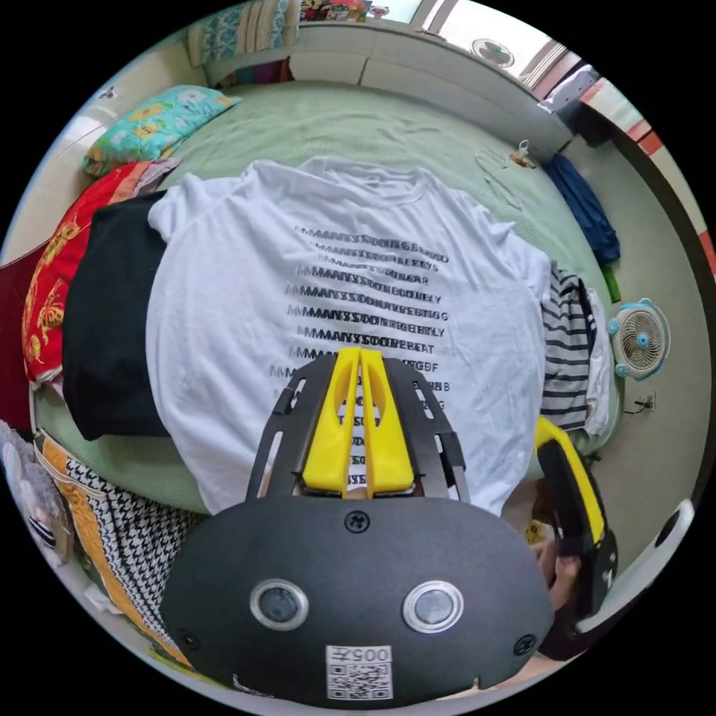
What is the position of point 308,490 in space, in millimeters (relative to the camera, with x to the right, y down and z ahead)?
(-18, 44, 62)

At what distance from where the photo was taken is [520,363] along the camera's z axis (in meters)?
0.32

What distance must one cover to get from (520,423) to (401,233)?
0.41 m

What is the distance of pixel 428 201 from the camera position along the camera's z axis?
0.36 m

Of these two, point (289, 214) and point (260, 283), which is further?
point (289, 214)

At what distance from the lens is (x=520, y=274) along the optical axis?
33.3cm

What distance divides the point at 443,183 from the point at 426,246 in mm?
263

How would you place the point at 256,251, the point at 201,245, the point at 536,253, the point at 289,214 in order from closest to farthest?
the point at 201,245
the point at 256,251
the point at 289,214
the point at 536,253

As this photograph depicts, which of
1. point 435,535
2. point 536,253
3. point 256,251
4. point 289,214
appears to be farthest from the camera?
point 536,253

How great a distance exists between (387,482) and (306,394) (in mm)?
51

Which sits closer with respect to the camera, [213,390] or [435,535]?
[435,535]

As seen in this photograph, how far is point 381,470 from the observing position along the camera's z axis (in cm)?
6.5

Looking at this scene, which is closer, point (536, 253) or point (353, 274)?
point (353, 274)

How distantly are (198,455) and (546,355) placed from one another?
0.61m

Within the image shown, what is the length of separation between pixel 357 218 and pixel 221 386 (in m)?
0.33

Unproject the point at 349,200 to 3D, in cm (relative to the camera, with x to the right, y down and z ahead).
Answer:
(-2.1, -28.5, 30.6)

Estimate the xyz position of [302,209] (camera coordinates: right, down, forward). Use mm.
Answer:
(-101, -261, 297)

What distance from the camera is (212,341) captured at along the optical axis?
0.20m

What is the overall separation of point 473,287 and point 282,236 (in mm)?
342

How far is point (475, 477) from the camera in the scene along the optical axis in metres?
0.30

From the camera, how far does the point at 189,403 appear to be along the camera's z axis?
0.18 m

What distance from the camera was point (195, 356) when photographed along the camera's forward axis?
0.18 metres

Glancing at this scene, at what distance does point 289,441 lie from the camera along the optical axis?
72 millimetres
